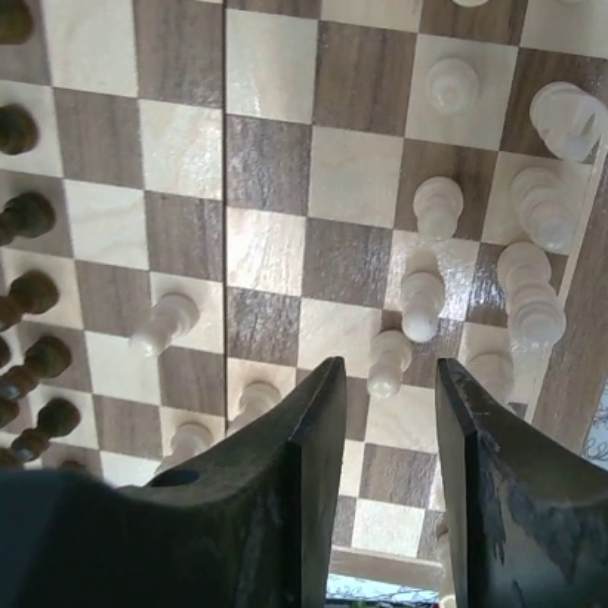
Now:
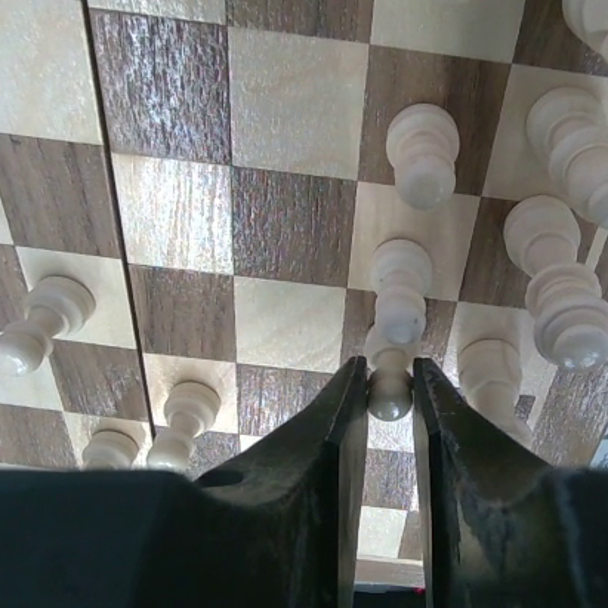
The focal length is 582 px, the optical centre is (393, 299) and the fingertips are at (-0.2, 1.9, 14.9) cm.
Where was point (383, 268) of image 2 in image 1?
[409, 291]
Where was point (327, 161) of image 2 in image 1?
[373, 215]
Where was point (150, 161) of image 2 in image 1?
[251, 213]
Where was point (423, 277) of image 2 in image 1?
[438, 299]
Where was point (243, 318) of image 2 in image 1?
[304, 331]
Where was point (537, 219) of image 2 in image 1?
[518, 255]
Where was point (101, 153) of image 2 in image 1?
[219, 206]
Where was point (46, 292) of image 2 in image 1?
[168, 304]
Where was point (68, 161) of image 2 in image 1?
[197, 212]
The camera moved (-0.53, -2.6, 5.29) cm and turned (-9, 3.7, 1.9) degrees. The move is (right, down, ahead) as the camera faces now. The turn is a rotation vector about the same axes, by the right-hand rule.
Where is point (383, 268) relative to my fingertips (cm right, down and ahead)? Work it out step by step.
In image 1: (409, 291)
Lens distortion: small
Without the rotation = (409, 291) rotated by (9, -3.7, -1.9) degrees = (369, 199)
Disparity in y = 199 - 268 = -69 px
Pixels from centre = 199 - 299 = -100 px
Depth = (focal length * move down - pixels from centre * move ahead) / disparity = (582 * (-2.6) - (-100) * 5.29) / (-69) = (-1513.2 - (-529)) / (-69) = -984.2 / (-69) = 14.3 cm
Right of the camera = (x - centre x) * depth / focal length = (383 - 393) * 14.3 / 582 = -0.2 cm
Down from the camera = (y - centre y) * depth / focal length = (268 - 299) * 14.3 / 582 = -0.8 cm
From the fingertips = (right, down, depth) - fingertips = (-0.2, -0.8, 14.3) - (-0.2, 1.9, 14.9) = (0.0, -2.7, -0.6) cm
Would closing now pinch that exact spot? no
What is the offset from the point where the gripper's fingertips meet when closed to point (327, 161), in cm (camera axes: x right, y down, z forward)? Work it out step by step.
In image 1: (373, 215)
Lens distortion: small
Without the rotation = (373, 215) rotated by (9, -3.7, -1.9) degrees = (329, 119)
Disparity in y = 119 - 161 = -42 px
Pixels from centre = 119 - 299 = -180 px
Depth = (focal length * move down - pixels from centre * move ahead) / disparity = (582 * (-2.6) - (-180) * 5.29) / (-42) = (-1513.2 - (-952.2)) / (-42) = -561 / (-42) = 13.4 cm
Right of the camera = (x - centre x) * depth / focal length = (327 - 393) * 13.4 / 582 = -1.5 cm
Down from the camera = (y - centre y) * depth / focal length = (161 - 299) * 13.4 / 582 = -3.2 cm
From the fingertips = (right, down, depth) - fingertips = (-1.5, -3.2, 13.4) - (-0.2, 1.9, 14.9) = (-1.3, -5.1, -1.5) cm
Would closing now pinch that exact spot? no
